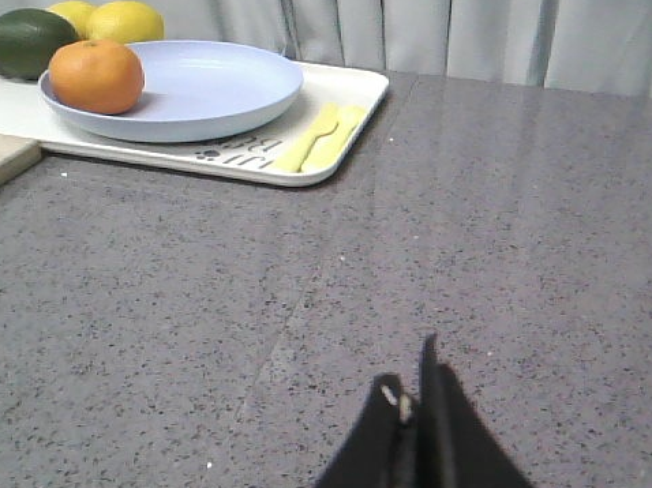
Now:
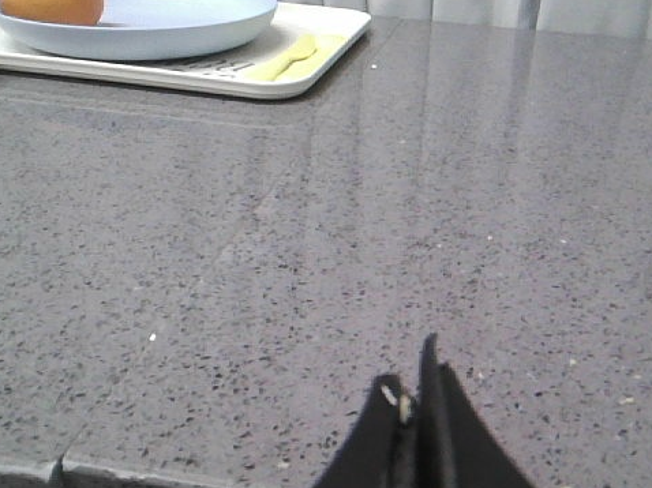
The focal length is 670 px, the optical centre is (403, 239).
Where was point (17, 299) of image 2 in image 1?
[95, 424]
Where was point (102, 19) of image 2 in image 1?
[143, 92]
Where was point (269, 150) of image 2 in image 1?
[298, 250]
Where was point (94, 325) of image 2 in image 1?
[161, 452]
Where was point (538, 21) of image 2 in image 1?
[546, 78]
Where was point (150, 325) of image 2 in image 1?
[206, 452]
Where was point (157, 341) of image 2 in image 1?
[212, 470]
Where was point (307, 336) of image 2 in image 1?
hidden
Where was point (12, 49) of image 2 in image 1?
[64, 128]
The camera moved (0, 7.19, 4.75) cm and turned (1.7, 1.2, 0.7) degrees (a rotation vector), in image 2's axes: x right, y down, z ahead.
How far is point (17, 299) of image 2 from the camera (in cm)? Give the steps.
Same point in image 1: (95, 424)
Lens distortion: small
With the camera's turn undone = (95, 424) rotated by (-1.7, -1.2, -0.7) degrees = (77, 451)
Disparity in y = 451 − 299 = 152 px
Pixels from centre = 451 − 239 = 212 px
Depth = (focal length × move down − pixels from centre × move ahead) ÷ disparity = (670 × 7.19 − 212 × 4.75) ÷ 152 = (4817.3 − 1007) ÷ 152 = 3810.3 ÷ 152 = 25.1 cm
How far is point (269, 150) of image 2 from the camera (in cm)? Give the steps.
Same point in image 1: (298, 250)
Lens distortion: small
With the camera's turn undone = (298, 250) rotated by (-1.7, -1.2, -0.7) degrees = (284, 271)
Disparity in y = 271 − 150 = 121 px
Pixels from centre = 271 − 239 = 32 px
Depth = (focal length × move down − pixels from centre × move ahead) ÷ disparity = (670 × 7.19 − 32 × 4.75) ÷ 121 = (4817.3 − 152) ÷ 121 = 4665.3 ÷ 121 = 38.6 cm
